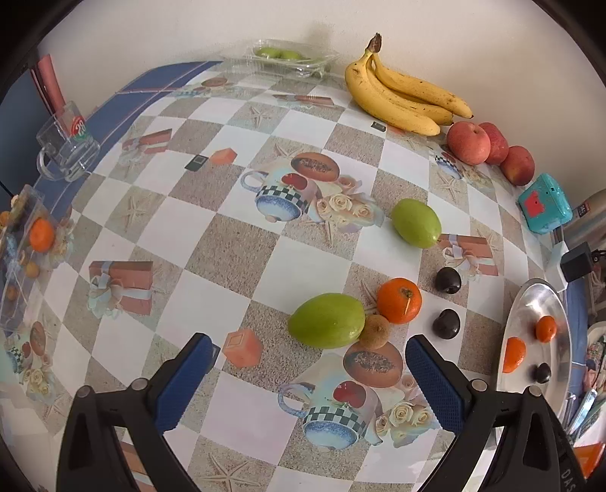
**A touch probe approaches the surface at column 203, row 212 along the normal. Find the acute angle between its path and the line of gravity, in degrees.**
approximately 0°

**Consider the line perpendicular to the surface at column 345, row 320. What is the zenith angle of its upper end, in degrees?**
approximately 14°

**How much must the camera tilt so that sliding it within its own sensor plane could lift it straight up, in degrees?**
approximately 64°

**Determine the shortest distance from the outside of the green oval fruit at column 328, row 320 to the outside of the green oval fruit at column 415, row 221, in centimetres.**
approximately 8.2 cm

